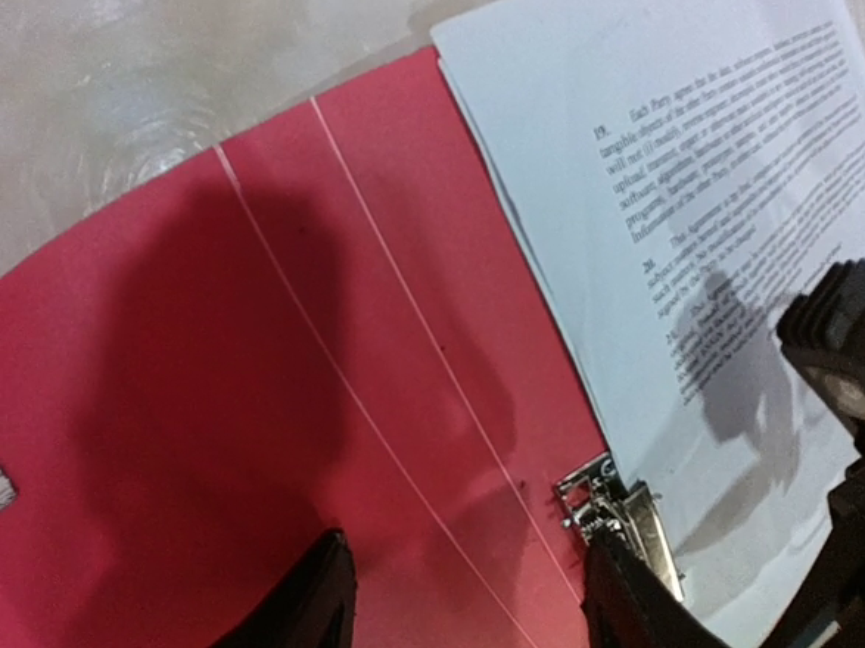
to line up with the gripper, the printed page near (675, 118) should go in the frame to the left.
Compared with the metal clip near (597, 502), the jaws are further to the left in the image.
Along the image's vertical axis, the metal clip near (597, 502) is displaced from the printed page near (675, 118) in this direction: down.
